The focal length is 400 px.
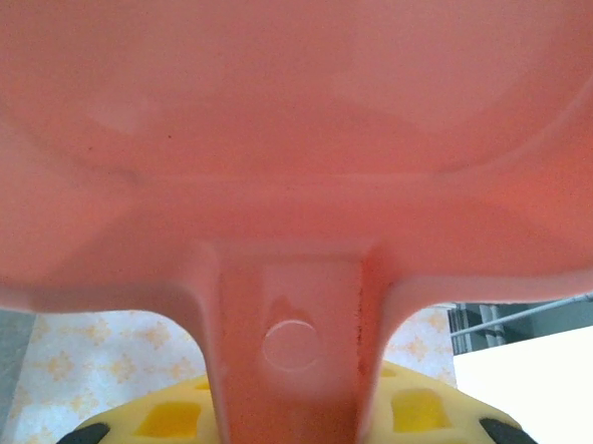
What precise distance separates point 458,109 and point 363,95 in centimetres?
1.8

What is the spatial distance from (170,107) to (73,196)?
24 mm

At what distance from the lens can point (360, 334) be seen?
0.207 feet

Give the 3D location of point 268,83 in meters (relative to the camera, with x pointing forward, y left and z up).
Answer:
(0.073, 0.005, 0.026)

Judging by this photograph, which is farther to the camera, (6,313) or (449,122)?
(6,313)

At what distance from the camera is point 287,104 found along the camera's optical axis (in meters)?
0.074

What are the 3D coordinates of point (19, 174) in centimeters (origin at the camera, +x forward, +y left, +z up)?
(6.8, 4.9, 0.8)

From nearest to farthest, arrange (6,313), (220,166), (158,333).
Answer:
(220,166), (6,313), (158,333)

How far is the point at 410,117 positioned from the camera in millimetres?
76

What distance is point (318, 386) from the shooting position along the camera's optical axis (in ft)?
0.214

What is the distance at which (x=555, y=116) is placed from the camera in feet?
0.247

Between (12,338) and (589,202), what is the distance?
81.4 centimetres

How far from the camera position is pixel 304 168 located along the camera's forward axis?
76 millimetres

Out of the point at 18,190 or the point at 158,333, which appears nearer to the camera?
the point at 18,190

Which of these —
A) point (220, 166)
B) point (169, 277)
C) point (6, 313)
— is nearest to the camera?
point (169, 277)

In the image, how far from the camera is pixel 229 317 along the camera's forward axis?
61 millimetres

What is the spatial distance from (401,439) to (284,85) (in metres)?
0.063

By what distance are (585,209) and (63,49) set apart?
0.094 m

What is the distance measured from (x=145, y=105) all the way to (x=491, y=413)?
81 millimetres

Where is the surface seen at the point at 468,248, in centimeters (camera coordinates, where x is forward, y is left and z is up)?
(6.5, -2.8, -0.4)

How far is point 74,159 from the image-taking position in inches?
2.88

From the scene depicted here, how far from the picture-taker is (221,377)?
0.062m

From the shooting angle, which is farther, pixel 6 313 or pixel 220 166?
pixel 6 313
